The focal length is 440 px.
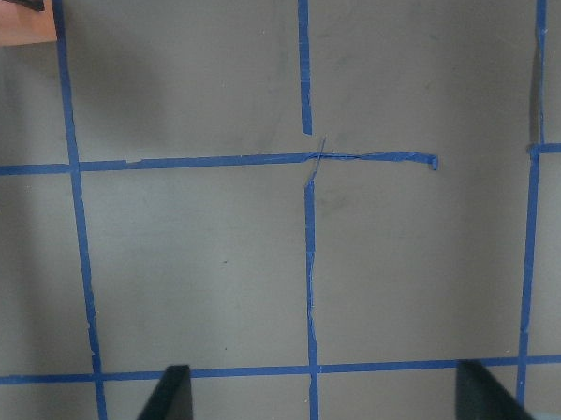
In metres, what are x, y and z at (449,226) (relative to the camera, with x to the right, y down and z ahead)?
(0.183, 0.018, 0.469)

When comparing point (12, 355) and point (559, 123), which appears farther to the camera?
point (12, 355)

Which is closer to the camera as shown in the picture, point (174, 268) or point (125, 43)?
point (125, 43)

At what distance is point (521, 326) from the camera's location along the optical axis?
0.487m

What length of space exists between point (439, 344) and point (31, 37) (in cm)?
52.8

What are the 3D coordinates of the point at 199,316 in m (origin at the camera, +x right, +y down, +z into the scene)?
(-0.090, 0.120, 0.489)

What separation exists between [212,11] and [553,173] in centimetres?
39.3

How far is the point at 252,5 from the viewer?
1.425 feet

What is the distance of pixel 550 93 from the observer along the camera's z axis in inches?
17.51

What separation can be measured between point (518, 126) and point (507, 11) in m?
0.115

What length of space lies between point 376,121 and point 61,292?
390 millimetres

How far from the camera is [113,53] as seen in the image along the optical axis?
1.454ft

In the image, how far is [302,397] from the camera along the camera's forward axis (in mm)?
504

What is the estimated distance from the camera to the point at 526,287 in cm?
48.0

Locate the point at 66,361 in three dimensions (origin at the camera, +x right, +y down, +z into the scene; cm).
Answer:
(-24.5, 17.4, 49.9)

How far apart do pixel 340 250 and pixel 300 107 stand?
0.159 m

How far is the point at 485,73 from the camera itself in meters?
0.443

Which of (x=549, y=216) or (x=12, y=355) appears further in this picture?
(x=12, y=355)

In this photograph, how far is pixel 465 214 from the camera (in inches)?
18.38

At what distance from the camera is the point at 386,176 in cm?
46.1

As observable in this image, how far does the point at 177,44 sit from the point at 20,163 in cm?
20.8
